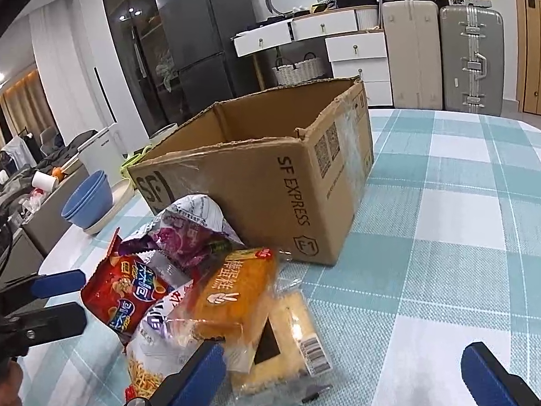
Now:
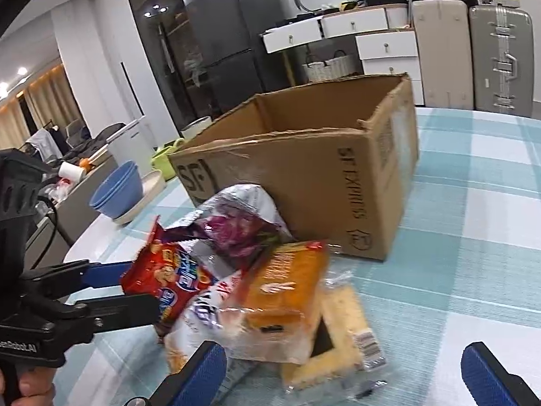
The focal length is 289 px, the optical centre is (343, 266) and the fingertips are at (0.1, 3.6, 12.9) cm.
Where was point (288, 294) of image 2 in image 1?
[231, 304]
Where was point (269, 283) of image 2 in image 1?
[215, 294]
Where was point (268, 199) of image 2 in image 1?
[215, 208]
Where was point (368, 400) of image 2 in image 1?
[314, 404]
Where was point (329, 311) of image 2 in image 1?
[276, 318]
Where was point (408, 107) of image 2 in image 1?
[359, 111]
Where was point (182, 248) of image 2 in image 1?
[140, 260]
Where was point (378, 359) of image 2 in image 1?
[322, 363]
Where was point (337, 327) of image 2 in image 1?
[283, 333]
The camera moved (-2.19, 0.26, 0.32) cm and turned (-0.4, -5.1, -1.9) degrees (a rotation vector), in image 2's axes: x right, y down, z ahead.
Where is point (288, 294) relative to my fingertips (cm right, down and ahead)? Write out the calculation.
Match in image 1: (231, 304)
Lens distortion: too large to triangulate
Estimated depth ≈ 17.6 cm
Right of the camera = (x - centre x) * depth / focal length = (288 - 343) * 17.6 / 289 = -3.3 cm
Down from the camera = (y - centre y) * depth / focal length = (294 - 266) * 17.6 / 289 = 1.7 cm
From the fingertips = (right, down, depth) - fingertips = (-3.3, 1.7, 17.6) - (0.1, 3.6, 12.9) = (-3.4, -1.9, 4.7) cm
Between the fingers? no
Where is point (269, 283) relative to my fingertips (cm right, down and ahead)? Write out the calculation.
Match in image 1: (215, 294)
Lens distortion: too large to triangulate
Estimated depth ≈ 18.9 cm
Right of the camera ≈ -5.0 cm
Down from the camera ≈ 1.1 cm
From the fingertips = (right, down, depth) - fingertips = (-5.0, 1.1, 18.9) - (0.1, 3.6, 12.9) = (-5.1, -2.5, 6.0) cm
Between the fingers? no
